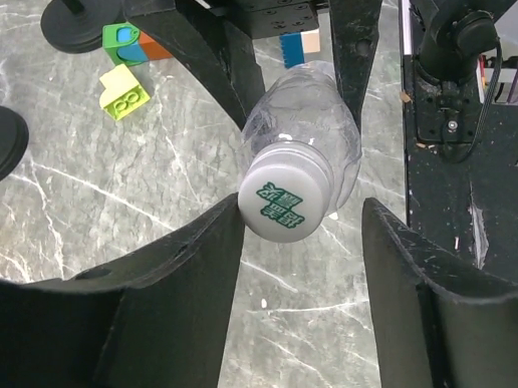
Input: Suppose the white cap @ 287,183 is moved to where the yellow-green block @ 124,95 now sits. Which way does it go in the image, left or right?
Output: left
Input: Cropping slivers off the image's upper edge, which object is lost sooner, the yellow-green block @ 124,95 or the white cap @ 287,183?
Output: the yellow-green block
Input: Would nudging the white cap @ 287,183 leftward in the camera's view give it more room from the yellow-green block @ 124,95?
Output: no
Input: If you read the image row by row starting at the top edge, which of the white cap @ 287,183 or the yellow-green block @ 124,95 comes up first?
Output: the yellow-green block
